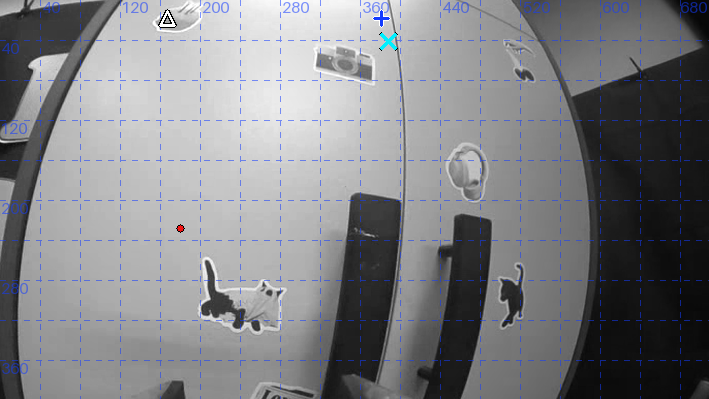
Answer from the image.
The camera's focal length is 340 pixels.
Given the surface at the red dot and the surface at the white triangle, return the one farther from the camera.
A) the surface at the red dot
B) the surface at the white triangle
B
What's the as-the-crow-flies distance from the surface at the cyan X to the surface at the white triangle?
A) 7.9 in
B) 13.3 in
A
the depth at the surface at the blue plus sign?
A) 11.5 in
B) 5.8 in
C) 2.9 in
A
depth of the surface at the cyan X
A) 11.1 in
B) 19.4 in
A
